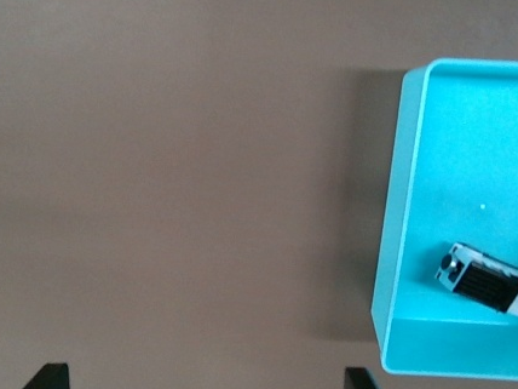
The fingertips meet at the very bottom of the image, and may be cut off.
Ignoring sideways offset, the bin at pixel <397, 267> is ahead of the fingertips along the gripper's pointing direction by 272mm.
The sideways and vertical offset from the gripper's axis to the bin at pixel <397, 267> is 160mm to the right and 29mm down.
